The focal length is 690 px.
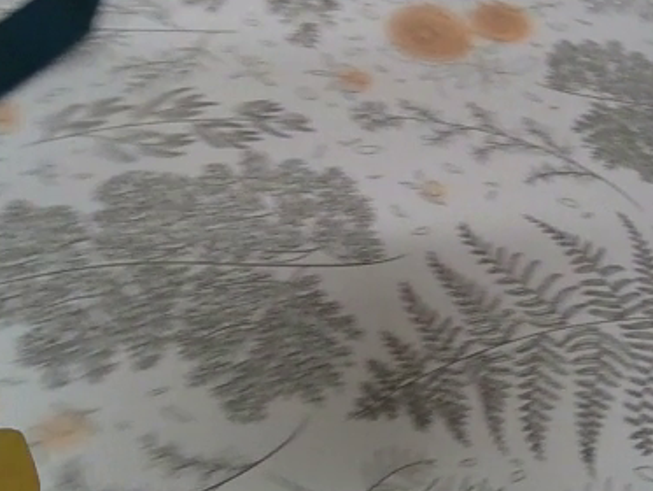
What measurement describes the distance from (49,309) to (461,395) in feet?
0.464

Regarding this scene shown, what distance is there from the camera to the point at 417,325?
0.247 meters

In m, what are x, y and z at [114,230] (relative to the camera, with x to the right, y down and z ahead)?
(-0.076, -0.006, 0.252)

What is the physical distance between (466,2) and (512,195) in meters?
0.121

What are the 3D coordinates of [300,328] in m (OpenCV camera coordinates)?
(-0.009, 0.029, 0.241)

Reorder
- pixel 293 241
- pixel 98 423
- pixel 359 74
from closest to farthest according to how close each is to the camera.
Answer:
1. pixel 98 423
2. pixel 293 241
3. pixel 359 74

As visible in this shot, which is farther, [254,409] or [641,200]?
[641,200]

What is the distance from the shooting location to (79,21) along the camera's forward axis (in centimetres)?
29.8

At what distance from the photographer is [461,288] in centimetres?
25.7

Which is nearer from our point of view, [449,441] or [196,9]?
[449,441]

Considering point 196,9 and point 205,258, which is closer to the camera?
point 205,258

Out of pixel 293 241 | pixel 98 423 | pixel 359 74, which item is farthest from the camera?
pixel 359 74

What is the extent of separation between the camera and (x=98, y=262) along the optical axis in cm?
24.5

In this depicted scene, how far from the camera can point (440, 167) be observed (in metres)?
0.285

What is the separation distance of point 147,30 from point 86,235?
107 mm

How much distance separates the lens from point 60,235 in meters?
0.249

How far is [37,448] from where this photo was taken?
8.38 inches

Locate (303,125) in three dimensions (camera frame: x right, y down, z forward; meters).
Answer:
(-0.009, -0.051, 0.288)

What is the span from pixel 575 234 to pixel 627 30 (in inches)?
5.64

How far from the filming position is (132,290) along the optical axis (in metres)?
0.241

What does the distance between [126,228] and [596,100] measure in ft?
0.728

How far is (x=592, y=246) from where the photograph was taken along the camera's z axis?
275 mm
